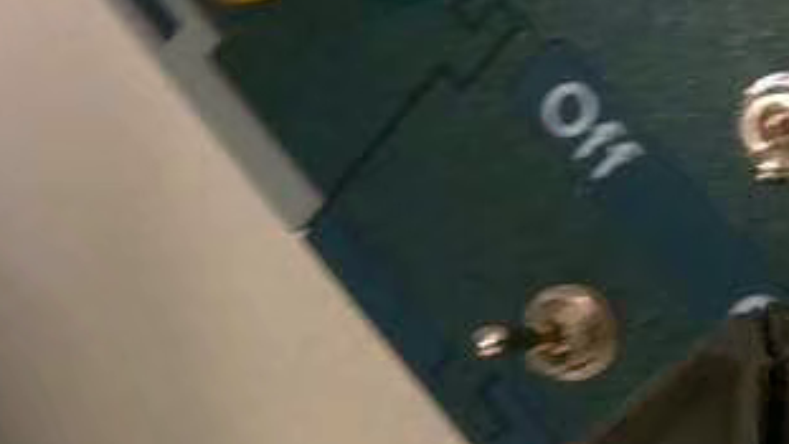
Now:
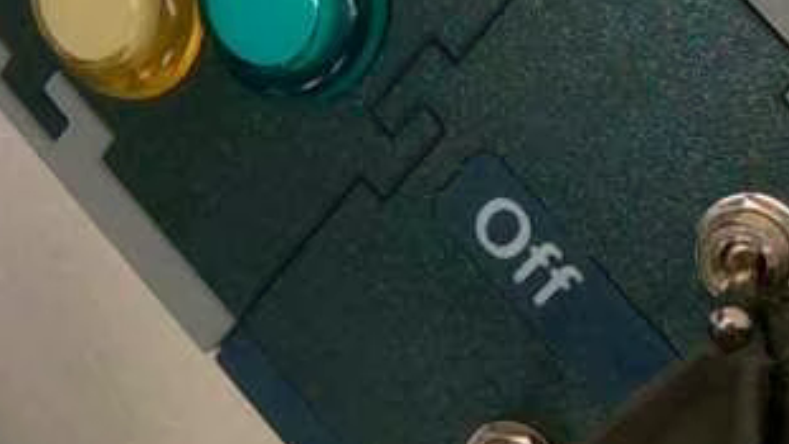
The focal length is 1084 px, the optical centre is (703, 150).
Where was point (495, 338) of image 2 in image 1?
[561, 209]
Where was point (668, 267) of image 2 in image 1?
[716, 140]
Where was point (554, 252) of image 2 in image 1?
[616, 129]
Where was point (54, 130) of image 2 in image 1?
[167, 33]
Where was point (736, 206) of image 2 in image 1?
[776, 84]
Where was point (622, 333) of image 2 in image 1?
[674, 200]
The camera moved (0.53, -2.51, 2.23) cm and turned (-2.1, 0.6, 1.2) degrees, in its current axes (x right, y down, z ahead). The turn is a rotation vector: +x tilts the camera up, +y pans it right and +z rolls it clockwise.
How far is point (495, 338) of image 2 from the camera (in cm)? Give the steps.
Match in image 1: (561, 209)
Lens distortion: small
Without the rotation = (561, 209) rotated by (2.1, -0.6, -1.2) degrees = (550, 172)
Parallax in y = 172 - 338 = -166 px
Pixels from centre = 172 - 150 = 22 px
Depth = (focal length × move down - pixels from centre × move ahead) / parallax = (1084 × (-2.51) - 22 × 2.23) / (-166) = (-2720.84 - 49.06) / (-166) = -2769.9 / (-166) = 16.7 cm
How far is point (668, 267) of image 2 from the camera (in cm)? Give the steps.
Match in image 1: (716, 140)
Lens distortion: small
Without the rotation = (716, 140) rotated by (2.1, -0.6, -1.2) degrees = (704, 100)
Parallax in y = 100 - 267 = -167 px
Pixels from centre = 100 - 150 = -50 px
Depth = (focal length × move down - pixels from centre × move ahead) / parallax = (1084 × (-2.51) - (-50) × 2.23) / (-167) = (-2720.84 - (-111.5)) / (-167) = -2609.34 / (-167) = 15.6 cm
